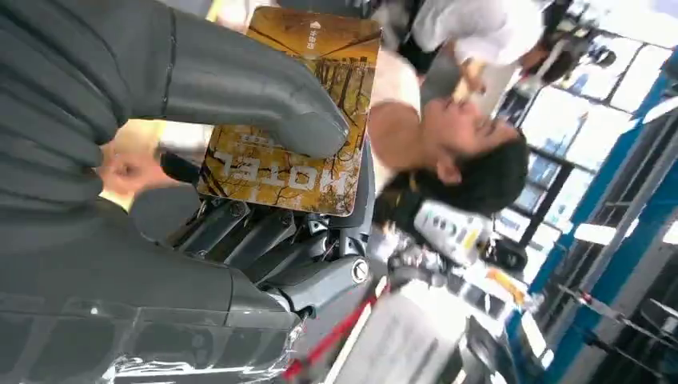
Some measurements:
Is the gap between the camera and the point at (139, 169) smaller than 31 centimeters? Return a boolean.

False

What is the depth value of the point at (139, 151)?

52.1 centimeters.

